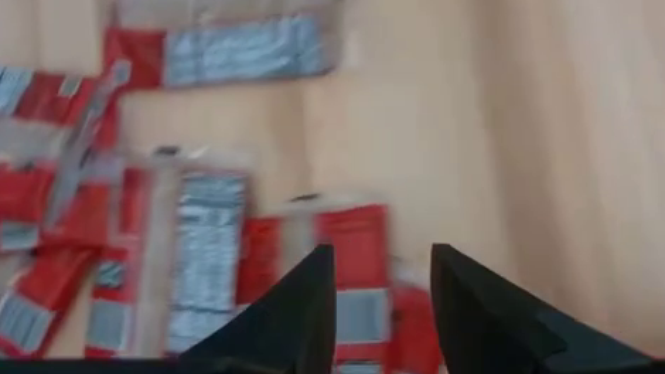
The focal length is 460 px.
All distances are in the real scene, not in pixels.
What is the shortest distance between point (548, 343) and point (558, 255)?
8.79 inches

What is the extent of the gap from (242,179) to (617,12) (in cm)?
25.0

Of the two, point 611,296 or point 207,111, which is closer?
point 611,296

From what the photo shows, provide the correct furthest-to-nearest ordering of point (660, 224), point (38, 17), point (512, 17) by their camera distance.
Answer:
point (38, 17), point (512, 17), point (660, 224)

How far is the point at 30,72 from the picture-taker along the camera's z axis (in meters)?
0.32

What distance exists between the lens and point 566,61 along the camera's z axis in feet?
0.89

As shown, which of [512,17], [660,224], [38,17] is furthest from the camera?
[38,17]

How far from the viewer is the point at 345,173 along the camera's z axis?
28.6 cm

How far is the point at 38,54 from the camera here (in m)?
0.34

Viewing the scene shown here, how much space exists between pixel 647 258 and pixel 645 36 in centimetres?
13.1

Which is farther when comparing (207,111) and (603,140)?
(207,111)

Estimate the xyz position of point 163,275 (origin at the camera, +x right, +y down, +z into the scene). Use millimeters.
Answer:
(-103, 54, 283)

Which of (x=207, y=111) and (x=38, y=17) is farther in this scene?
(x=38, y=17)

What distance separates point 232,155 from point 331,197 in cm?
7.1

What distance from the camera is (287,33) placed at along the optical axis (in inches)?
11.78

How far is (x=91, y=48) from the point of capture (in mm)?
328

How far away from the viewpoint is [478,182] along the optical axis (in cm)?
27.2

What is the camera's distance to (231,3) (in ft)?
1.02

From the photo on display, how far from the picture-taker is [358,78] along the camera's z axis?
0.29 meters

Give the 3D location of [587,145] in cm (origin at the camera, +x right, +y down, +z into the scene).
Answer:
(15.0, -2.4, 26.4)

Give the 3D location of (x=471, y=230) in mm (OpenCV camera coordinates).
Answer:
(82, 26, 269)

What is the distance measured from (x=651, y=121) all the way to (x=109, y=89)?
34.1 centimetres

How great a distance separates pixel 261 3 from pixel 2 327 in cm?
27.0
